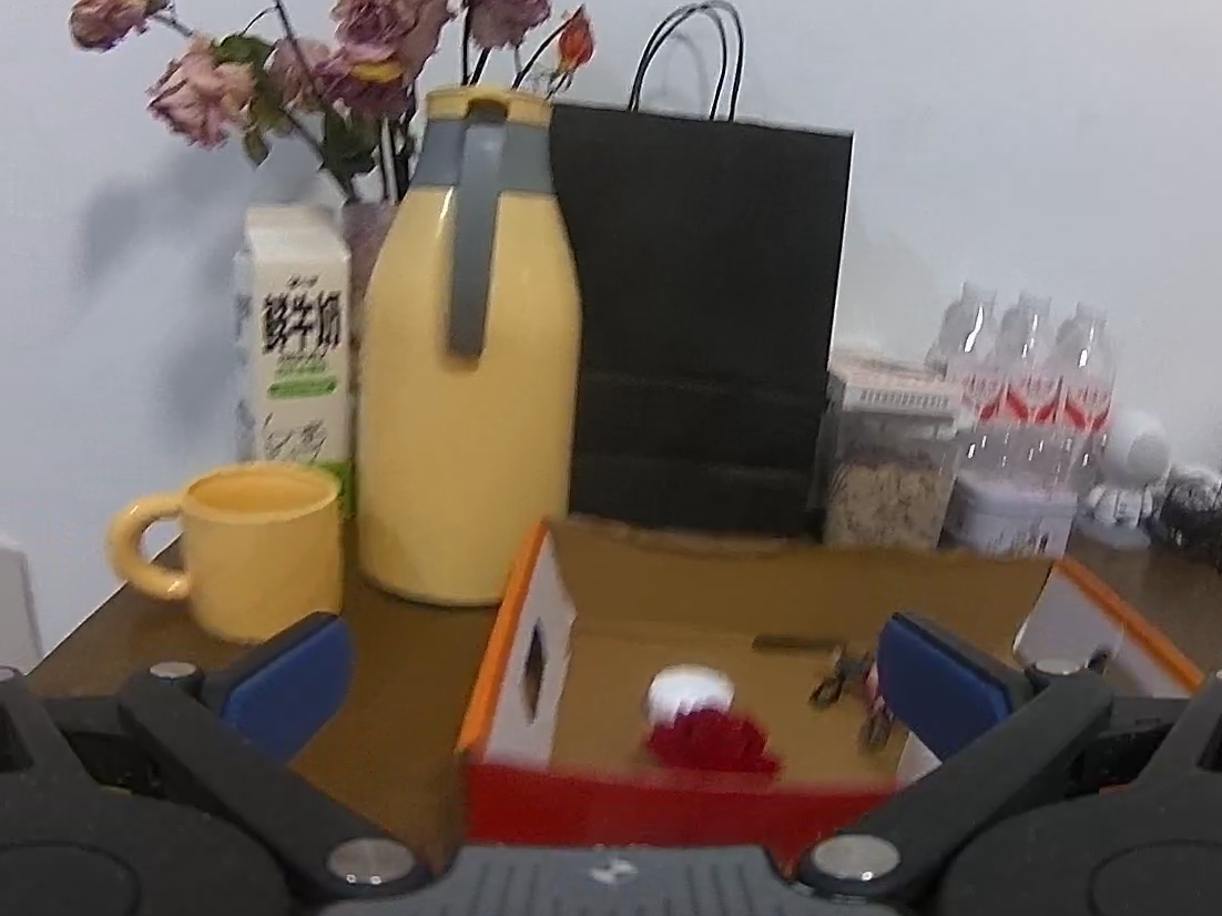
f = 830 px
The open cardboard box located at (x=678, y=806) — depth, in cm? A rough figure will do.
About 25 centimetres.
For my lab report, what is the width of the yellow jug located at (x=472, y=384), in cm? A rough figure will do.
About 13 centimetres.
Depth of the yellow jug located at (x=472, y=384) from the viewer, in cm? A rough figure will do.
About 47 centimetres.
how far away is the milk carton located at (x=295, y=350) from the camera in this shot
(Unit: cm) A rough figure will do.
About 55 centimetres.
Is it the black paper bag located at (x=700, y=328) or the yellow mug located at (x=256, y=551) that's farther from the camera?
The black paper bag.
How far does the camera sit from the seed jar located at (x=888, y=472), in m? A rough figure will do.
About 0.62 metres.
